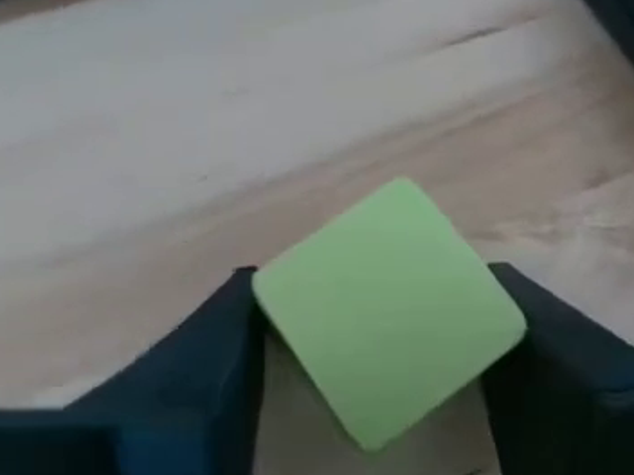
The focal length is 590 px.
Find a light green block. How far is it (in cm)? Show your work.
Location: (391, 310)
Opposite edges: (328, 224), (450, 395)
Apparent span = sqrt((450 - 328)**2 + (395 - 224)**2) = 210 px
Actual span ~ 2.8 cm
Depth = focal length * actual span / apparent span = 590 * 2.8 / 210 = 7.9 cm
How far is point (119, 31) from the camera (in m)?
0.13
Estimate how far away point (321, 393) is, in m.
0.07
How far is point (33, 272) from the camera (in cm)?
11.2
